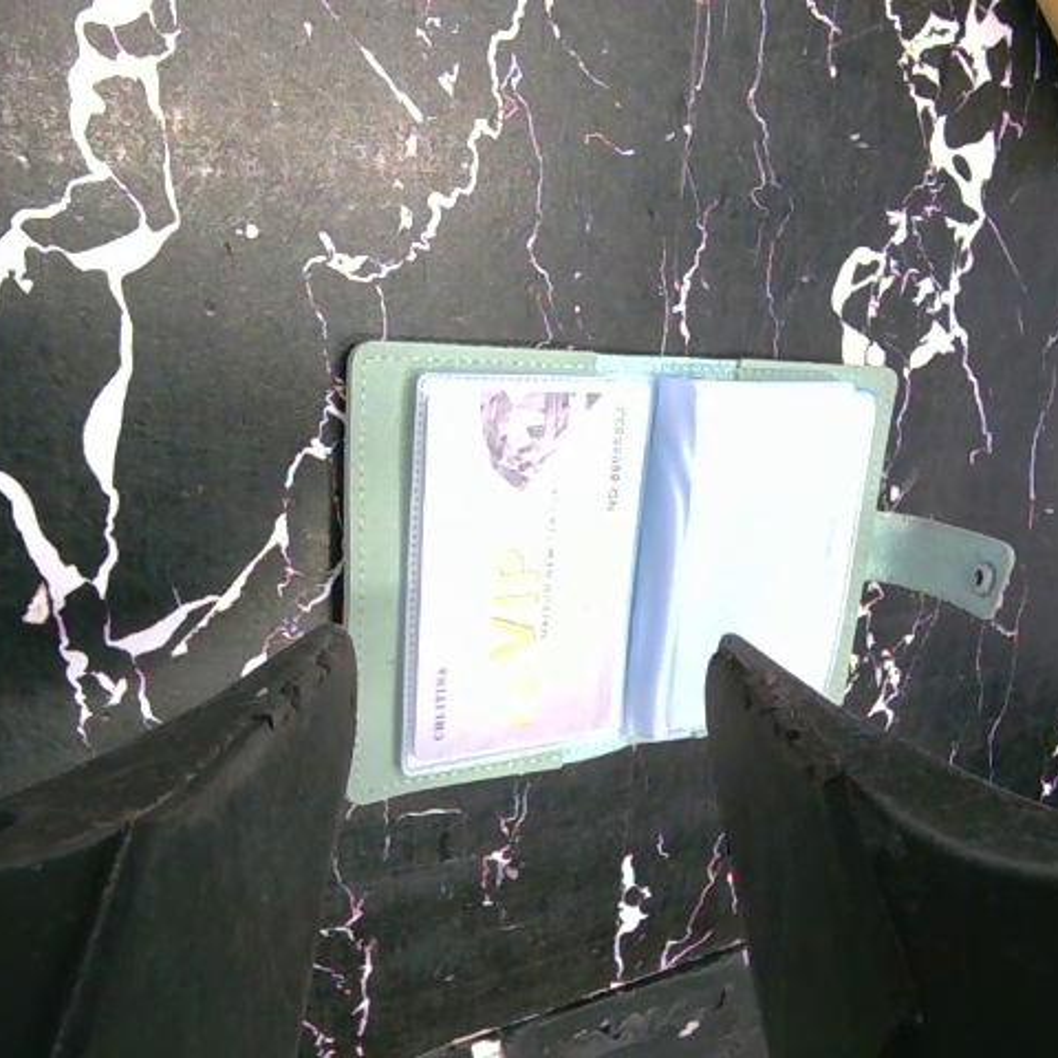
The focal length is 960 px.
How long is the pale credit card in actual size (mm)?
Approx. 91 mm
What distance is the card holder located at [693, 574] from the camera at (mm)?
Approx. 245 mm
